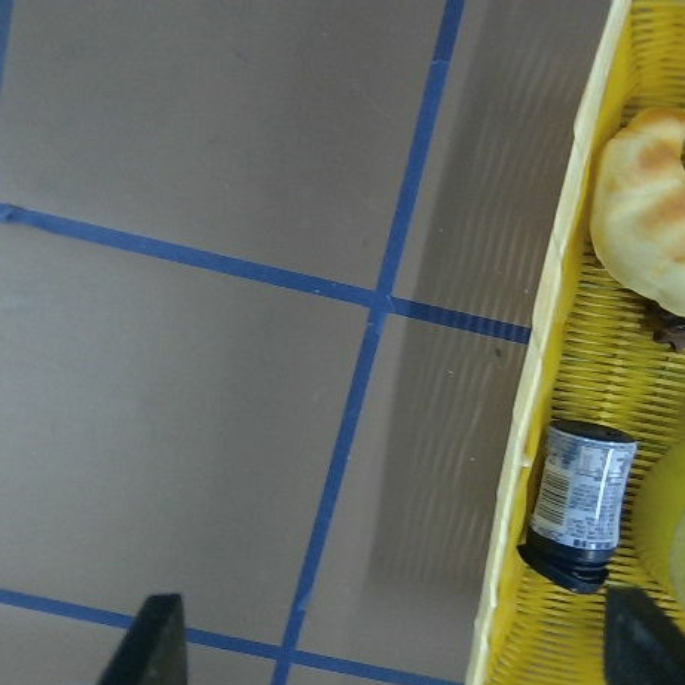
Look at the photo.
The gripper tips — how far from the yellow basket at x=534, y=445? [m]
About 0.230m.
Give the along-axis distance from the fingertip plane to the dark jar at x=578, y=498. [m]
About 0.209m.
Quick one: lateral offset from the jaws to the tape at x=675, y=519? [m]
0.171m to the right.
Given the gripper's current pointing direction, how far ahead of the fingertips is the tape at x=675, y=519? [m]
About 0.215m.
left/right distance from the fingertips to the dark jar at x=578, y=498
[m]
0.115m to the right.
